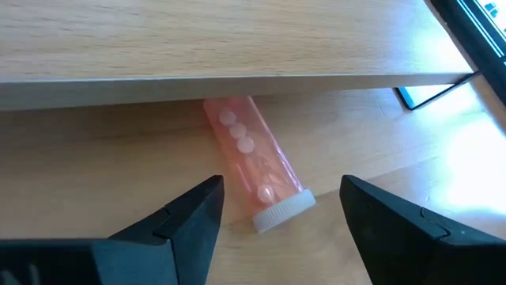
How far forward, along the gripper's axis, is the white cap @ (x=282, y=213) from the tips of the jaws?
0.5 cm.

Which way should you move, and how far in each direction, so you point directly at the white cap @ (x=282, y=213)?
Right: 0.3 cm; down: 1.6 cm.

